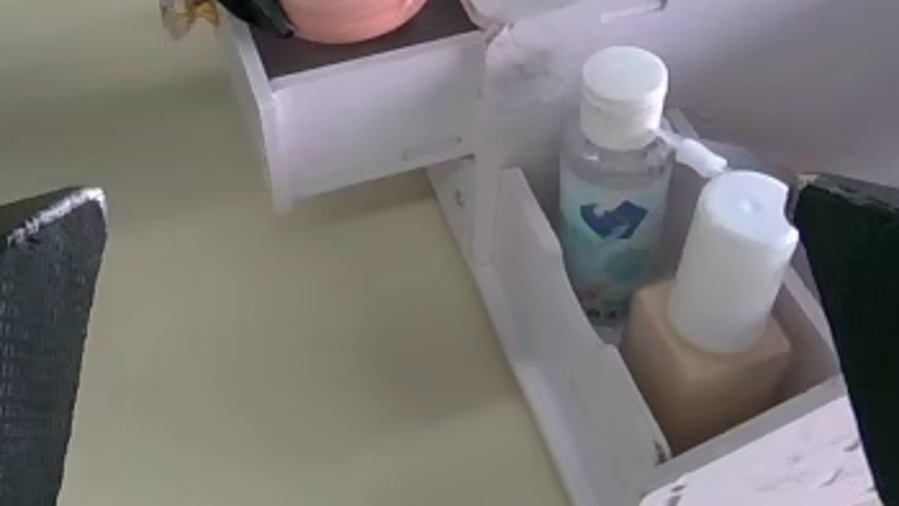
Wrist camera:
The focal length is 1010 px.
Input: Which vertical edge of the frame is not the closest one to the beige bottle seen at (705, 345), left or right?
Output: left
Input: If fog creeps into the image from the top edge, which of the white cap seen at (741, 247) or the beige bottle seen at (705, 345) is swallowed first?
Output: the white cap
Input: Using screen coordinates where y increases downward, is the dy needed to move a cursor from the beige bottle seen at (705, 345) to the white cap seen at (741, 247) negative or positive?
Output: negative
